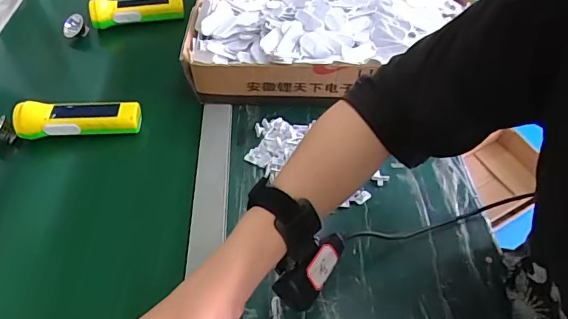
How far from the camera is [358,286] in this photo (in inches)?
18.55

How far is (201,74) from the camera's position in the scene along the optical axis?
59.9 cm

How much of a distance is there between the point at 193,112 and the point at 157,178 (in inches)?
5.85

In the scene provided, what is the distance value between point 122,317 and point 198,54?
52.3cm

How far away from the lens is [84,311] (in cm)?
79.1

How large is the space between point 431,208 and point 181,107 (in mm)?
378

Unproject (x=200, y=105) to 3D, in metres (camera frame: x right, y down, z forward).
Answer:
(-0.128, -0.083, 0.660)

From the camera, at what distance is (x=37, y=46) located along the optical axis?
2.957 feet

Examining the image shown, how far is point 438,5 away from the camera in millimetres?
686

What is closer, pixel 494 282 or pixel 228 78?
pixel 494 282

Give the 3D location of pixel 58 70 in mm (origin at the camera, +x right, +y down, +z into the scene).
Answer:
(-506, -199, 944)

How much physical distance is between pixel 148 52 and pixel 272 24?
0.343 meters

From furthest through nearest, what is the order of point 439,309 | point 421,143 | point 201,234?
point 201,234
point 439,309
point 421,143

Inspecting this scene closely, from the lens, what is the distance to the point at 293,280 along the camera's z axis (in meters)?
0.360

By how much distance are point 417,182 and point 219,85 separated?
294 mm

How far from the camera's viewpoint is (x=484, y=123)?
1.260ft

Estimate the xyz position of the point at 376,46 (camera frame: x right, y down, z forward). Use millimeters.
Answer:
(127, -156, 615)

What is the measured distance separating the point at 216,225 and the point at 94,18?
19.77 inches

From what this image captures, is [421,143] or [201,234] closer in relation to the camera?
[421,143]

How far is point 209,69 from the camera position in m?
0.589

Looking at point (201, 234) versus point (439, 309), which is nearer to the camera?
point (439, 309)

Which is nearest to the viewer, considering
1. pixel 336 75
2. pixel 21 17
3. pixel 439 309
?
pixel 439 309

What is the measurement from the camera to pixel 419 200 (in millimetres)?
546
